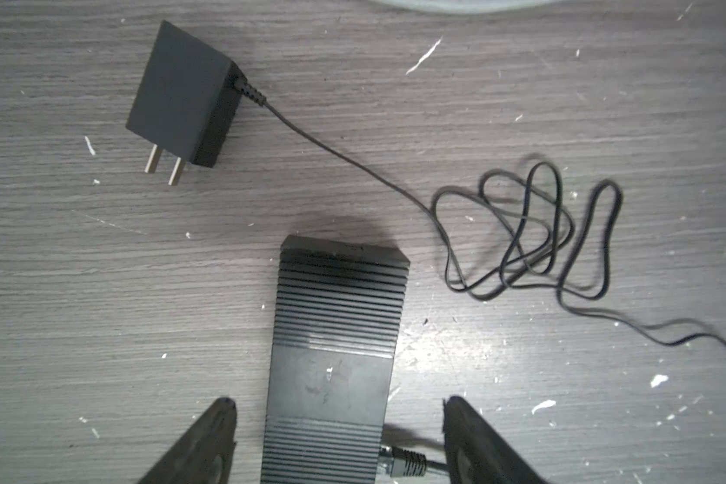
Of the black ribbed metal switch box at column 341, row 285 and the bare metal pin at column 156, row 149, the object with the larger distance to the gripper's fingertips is the bare metal pin.
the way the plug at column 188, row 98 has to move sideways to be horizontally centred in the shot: right.
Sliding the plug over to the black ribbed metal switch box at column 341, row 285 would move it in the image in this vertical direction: down.
